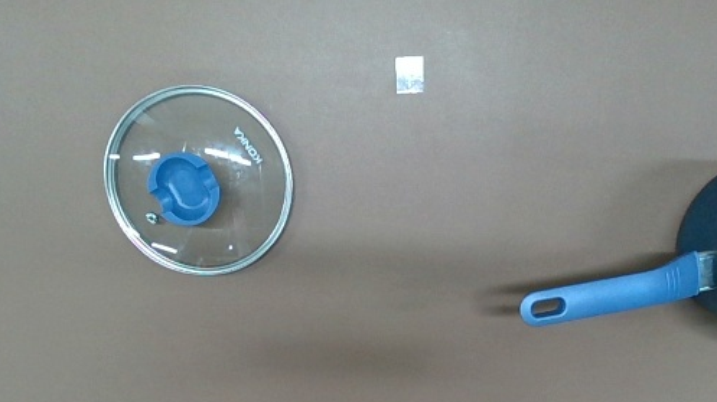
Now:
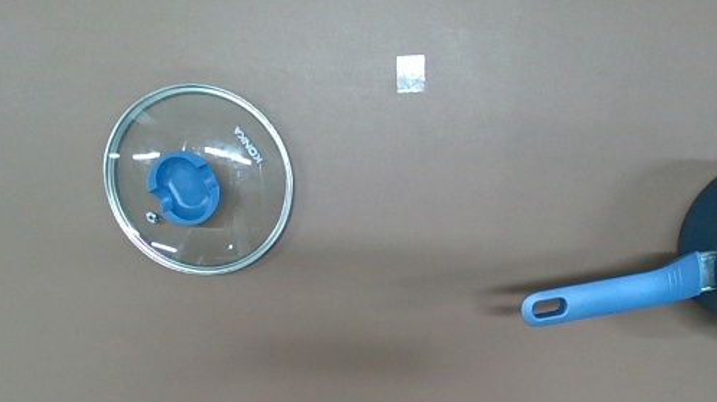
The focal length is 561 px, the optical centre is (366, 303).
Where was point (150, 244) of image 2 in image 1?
[151, 244]
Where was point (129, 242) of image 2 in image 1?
[129, 243]
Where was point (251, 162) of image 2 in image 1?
[251, 162]
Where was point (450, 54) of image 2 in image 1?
[449, 55]
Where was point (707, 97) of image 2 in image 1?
[705, 97]
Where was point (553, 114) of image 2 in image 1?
[551, 115]
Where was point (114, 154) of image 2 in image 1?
[114, 155]
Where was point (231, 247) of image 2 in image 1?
[231, 247]
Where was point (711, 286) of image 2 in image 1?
[710, 285]
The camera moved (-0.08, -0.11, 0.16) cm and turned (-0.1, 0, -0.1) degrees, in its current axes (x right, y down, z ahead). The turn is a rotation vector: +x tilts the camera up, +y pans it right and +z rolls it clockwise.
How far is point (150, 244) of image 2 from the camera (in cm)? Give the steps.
In image 1: (151, 244)
Lens distortion: small
Without the rotation = (151, 244) rotated by (0.1, 0, 0.1) degrees = (151, 243)
Shift in x = 151 - 150 = 1 px, too small to triangulate
Depth ≈ 52.6 cm
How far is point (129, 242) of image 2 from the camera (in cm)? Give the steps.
In image 1: (129, 243)
Lens distortion: small
Without the rotation = (129, 243) rotated by (0.1, 0, 0.1) degrees = (129, 242)
Shift in x = 129 - 129 = 0 px, too small to triangulate
Depth ≈ 53.1 cm
